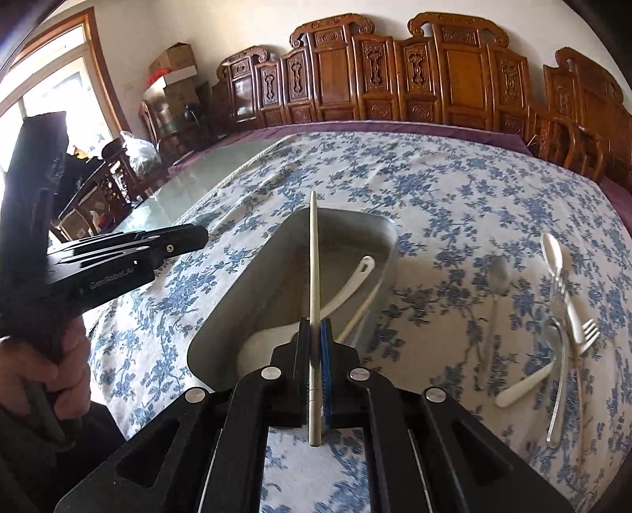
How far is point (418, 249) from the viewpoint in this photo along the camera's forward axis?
26.4 cm

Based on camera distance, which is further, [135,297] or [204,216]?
[204,216]

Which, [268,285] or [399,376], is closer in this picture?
[399,376]

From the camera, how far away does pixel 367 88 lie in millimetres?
1004

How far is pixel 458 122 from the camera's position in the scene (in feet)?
2.86

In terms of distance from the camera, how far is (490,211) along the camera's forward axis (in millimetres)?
280

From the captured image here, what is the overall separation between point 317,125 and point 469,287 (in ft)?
4.11

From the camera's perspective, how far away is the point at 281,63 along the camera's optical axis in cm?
111.8

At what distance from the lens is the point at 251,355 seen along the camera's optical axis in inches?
7.71

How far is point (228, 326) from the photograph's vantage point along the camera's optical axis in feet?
0.69

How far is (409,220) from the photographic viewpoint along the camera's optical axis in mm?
303

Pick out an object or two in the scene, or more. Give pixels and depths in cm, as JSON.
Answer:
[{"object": "chopstick", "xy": [313, 253], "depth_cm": 17.4}, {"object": "grey tray", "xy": [244, 293], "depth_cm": 22.3}]

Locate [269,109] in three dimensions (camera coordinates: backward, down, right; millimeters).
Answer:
(-1354, -1045, -301)

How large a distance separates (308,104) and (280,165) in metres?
1.00

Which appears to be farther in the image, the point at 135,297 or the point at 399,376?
the point at 135,297

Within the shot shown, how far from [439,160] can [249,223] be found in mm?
383

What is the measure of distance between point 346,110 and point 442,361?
4.416 feet

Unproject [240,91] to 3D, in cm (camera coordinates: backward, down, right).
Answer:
(-136.2, -126.2, -53.1)
